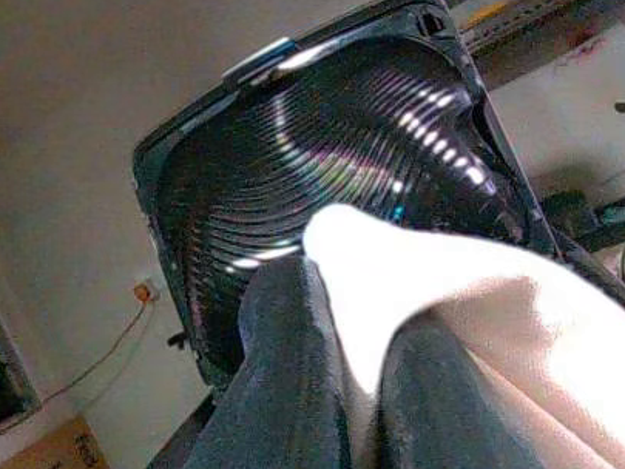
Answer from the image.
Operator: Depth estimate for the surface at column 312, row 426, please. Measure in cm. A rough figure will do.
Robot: About 6 centimeters.
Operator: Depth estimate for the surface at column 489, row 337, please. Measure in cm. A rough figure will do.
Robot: About 8 centimeters.
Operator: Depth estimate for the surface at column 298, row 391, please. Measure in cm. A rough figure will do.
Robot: About 7 centimeters.
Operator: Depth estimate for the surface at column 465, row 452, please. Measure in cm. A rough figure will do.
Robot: About 6 centimeters.
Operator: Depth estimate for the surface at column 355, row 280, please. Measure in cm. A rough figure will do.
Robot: About 8 centimeters.
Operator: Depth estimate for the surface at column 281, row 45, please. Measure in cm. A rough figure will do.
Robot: About 80 centimeters.
